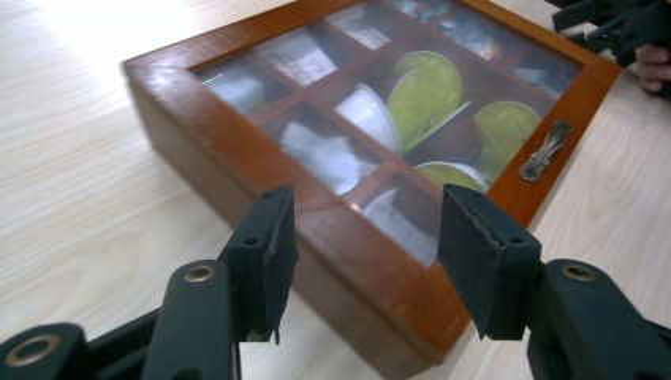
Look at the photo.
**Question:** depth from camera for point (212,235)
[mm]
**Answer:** 188 mm

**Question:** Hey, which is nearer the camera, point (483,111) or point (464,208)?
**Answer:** point (464,208)

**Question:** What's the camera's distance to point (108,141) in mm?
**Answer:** 212 mm

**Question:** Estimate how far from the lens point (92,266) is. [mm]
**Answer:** 168 mm

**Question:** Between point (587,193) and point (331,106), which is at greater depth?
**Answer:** point (587,193)

